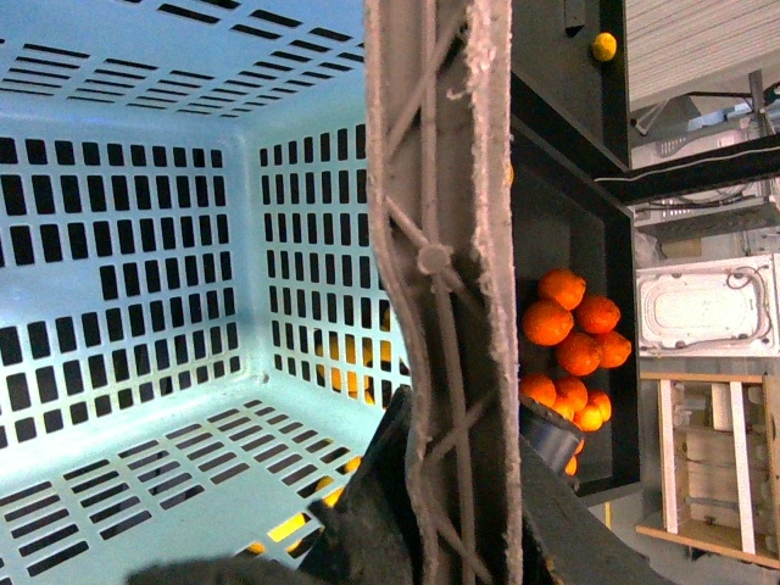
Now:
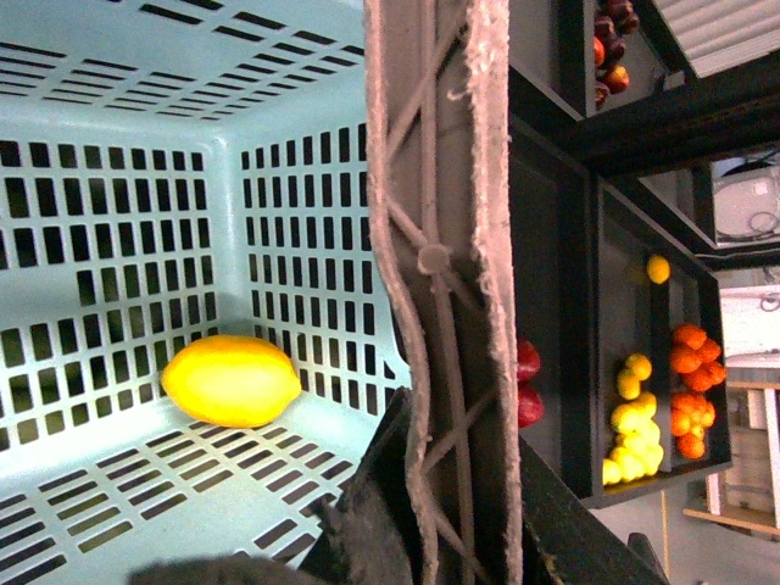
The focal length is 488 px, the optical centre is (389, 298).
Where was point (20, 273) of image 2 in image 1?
[18, 269]
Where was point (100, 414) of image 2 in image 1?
[98, 409]
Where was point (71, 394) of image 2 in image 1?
[69, 389]
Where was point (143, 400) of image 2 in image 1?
[140, 395]
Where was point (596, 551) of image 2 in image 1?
on the gripper
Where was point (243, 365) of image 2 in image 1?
moved
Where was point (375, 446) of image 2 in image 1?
on the gripper
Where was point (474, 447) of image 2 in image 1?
on the gripper
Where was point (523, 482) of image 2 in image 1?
on the gripper
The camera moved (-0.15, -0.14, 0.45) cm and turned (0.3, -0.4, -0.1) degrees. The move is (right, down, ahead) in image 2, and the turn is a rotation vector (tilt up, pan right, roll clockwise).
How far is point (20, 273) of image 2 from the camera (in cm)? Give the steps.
Same point in image 1: (18, 269)
Lens distortion: small
With the camera's turn undone = (18, 269) rotated by (-0.3, 0.4, 0.1) degrees = (24, 271)
Parallax in x = 24 - 20 = 4 px, too small to triangulate
Estimated depth ~ 26.1 cm
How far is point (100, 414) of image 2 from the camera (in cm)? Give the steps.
Same point in image 1: (98, 409)
Lens distortion: small
With the camera's turn undone = (98, 409) rotated by (-0.3, 0.4, 0.1) degrees = (102, 411)
Parallax in y = 411 - 414 = -3 px, too small to triangulate
Estimated depth ~ 29.9 cm
